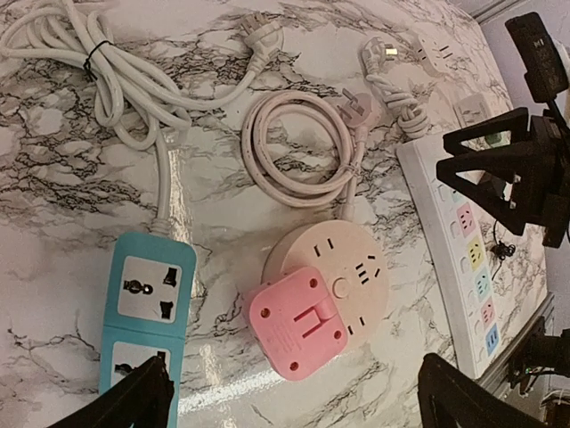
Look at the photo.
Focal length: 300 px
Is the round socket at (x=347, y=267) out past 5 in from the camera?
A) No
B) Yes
B) Yes
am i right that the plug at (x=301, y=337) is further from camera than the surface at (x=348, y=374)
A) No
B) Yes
A) No
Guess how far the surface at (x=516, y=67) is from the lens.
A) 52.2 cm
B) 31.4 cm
A) 52.2 cm
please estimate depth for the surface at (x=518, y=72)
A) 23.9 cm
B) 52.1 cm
B) 52.1 cm
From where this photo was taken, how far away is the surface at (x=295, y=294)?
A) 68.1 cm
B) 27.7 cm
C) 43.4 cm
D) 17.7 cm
D) 17.7 cm
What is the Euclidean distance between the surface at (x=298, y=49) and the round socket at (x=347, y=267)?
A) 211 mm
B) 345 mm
A) 211 mm
